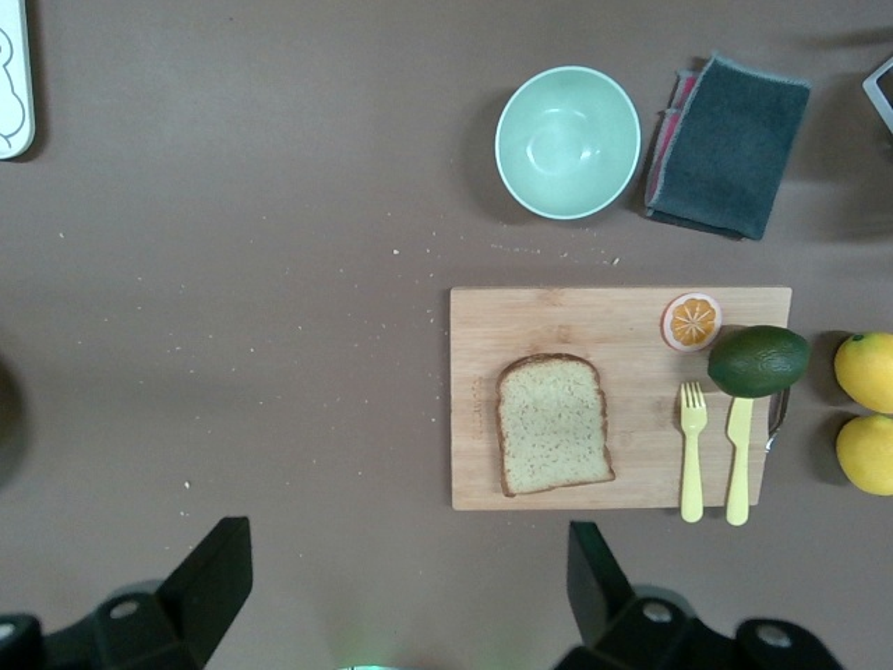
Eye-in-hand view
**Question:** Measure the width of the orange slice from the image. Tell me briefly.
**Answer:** For the orange slice, the width is 0.055 metres.

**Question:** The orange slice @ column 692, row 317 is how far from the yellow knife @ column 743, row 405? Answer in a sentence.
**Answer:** A straight line from the yellow knife @ column 743, row 405 to the orange slice @ column 692, row 317 would be 0.111 metres long.

